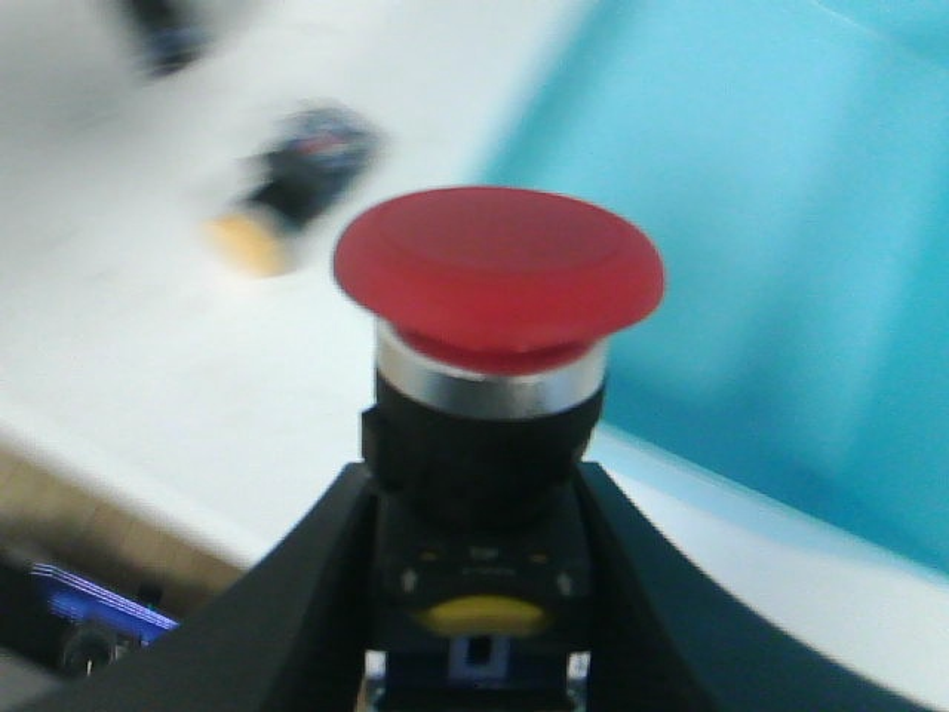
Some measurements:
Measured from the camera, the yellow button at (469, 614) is 9 cm away.
